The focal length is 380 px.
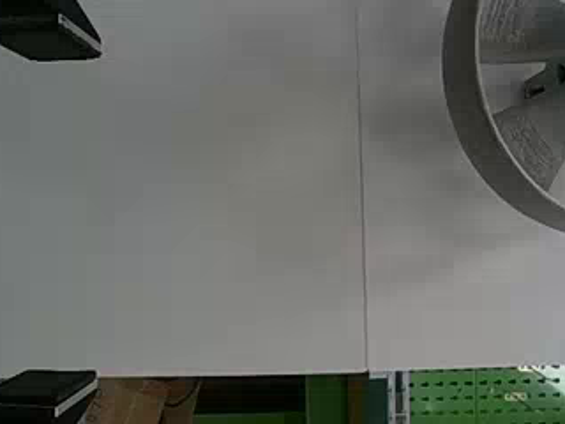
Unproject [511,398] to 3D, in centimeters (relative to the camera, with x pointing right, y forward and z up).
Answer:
(79.1, 127.6, -64.5)

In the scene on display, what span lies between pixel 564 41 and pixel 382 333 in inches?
12.26

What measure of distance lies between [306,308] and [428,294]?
5.23 inches

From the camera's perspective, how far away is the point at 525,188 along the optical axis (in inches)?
11.12

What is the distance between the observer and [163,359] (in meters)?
0.42

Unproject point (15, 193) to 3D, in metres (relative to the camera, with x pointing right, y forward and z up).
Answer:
(-0.294, 0.424, 0.020)

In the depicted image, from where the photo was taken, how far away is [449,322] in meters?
0.41

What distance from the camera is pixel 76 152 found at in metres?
0.42

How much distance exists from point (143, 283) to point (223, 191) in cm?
13.3

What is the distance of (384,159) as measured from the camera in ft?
1.34

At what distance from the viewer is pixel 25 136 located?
16.69 inches

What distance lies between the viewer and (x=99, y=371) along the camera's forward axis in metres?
0.42

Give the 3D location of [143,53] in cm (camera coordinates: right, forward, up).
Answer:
(-15.1, 41.9, 17.2)

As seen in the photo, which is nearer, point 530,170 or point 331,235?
point 530,170

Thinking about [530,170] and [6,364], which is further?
[6,364]

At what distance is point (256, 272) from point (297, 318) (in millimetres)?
66

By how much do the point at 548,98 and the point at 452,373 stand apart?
1.23 metres

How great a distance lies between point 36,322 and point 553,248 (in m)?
0.57

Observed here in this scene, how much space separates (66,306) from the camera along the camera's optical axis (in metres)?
0.42

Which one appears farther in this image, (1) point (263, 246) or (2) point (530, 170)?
(1) point (263, 246)

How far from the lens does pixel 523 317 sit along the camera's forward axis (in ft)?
1.32
